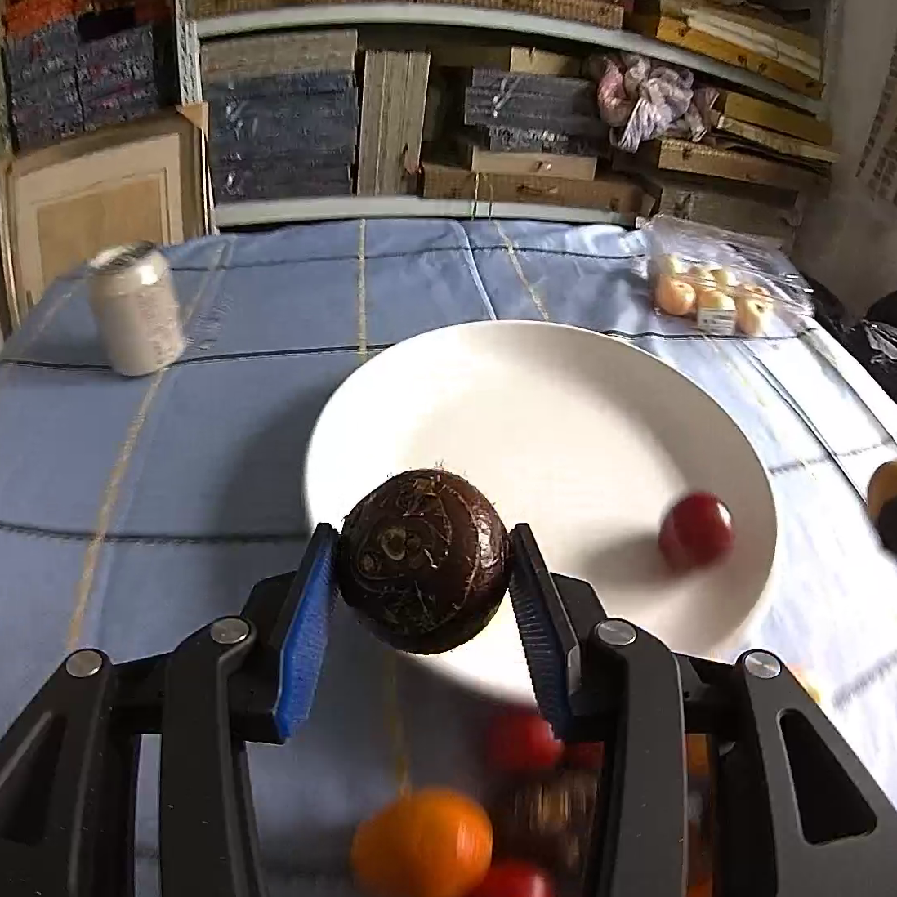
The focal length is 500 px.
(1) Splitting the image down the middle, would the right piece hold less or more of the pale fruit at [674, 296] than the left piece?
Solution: more
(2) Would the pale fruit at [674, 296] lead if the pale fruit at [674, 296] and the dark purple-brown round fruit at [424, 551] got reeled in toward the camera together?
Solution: no
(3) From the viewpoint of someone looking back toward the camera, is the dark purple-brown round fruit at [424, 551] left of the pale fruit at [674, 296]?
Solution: no
